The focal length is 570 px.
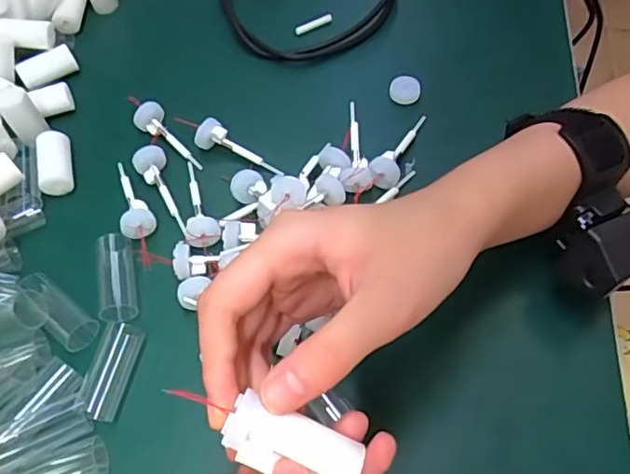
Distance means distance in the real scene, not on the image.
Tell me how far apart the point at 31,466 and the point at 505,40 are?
1.399ft

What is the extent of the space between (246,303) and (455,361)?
0.444 feet

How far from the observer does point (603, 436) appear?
0.28 m

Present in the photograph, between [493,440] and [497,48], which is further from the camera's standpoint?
[497,48]

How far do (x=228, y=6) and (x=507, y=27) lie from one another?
221 mm

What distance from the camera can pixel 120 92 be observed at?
1.371 ft

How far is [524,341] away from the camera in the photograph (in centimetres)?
29.8

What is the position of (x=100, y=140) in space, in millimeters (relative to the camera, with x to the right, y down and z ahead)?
(-150, -67, 397)

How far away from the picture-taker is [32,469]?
0.909ft

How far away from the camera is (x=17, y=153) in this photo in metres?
0.39

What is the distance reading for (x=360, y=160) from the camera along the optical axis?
1.172ft

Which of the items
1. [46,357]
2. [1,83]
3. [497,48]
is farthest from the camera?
[497,48]

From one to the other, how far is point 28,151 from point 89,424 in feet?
0.65

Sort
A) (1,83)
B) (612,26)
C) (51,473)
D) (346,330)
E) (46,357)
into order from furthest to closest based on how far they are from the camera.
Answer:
(612,26), (1,83), (46,357), (51,473), (346,330)

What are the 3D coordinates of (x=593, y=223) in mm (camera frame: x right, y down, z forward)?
(144, -7, 294)

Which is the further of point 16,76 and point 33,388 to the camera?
point 16,76

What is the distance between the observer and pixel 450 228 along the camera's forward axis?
23.4 cm

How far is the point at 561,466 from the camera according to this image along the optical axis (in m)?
0.28

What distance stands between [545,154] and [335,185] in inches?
4.68

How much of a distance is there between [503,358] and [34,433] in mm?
241

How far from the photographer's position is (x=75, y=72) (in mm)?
430

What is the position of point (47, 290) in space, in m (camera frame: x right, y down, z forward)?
(-0.151, 0.030, 0.323)

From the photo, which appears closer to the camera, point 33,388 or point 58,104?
point 33,388
